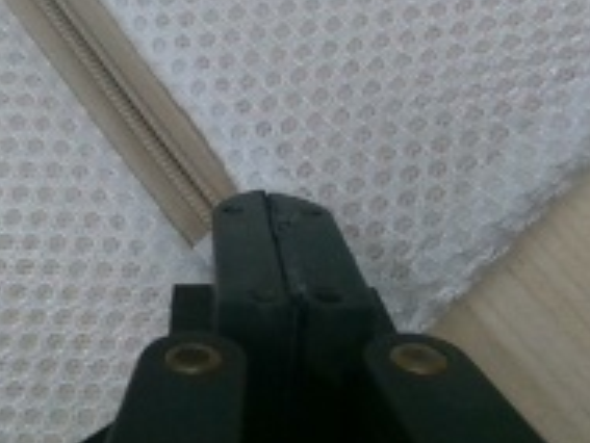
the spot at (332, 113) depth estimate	12 centimeters
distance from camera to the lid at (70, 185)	can't see any lid
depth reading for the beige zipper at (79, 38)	12 centimeters
